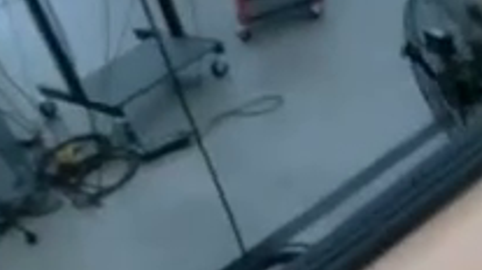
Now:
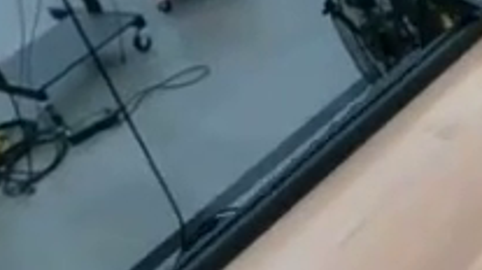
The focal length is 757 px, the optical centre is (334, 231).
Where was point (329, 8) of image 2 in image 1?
[408, 51]
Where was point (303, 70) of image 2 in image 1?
[376, 109]
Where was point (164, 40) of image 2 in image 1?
[240, 68]
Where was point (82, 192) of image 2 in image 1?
[148, 210]
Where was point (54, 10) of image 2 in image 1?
[139, 30]
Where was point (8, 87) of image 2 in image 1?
[86, 101]
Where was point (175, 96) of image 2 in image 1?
[248, 124]
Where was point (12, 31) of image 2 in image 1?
[97, 47]
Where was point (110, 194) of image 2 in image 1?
[175, 215]
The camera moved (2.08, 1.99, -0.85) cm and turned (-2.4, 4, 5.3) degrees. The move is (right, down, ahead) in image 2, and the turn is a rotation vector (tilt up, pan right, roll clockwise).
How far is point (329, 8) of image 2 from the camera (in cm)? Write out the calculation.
Same point in image 1: (408, 51)
Lens distortion: small
With the camera's turn undone = (408, 51) rotated by (2.4, -4, -5.3) degrees = (337, 14)
Disparity in x = 337 - 329 = 8 px, too small to triangulate
Depth ≈ 213.1 cm
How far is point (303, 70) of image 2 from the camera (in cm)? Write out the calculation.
Same point in image 1: (376, 109)
Lens distortion: small
With the camera's turn undone = (376, 109) rotated by (2.4, -4, -5.3) degrees = (310, 75)
Disparity in x = 310 - 303 = 7 px, too small to triangulate
Depth ≈ 266.7 cm
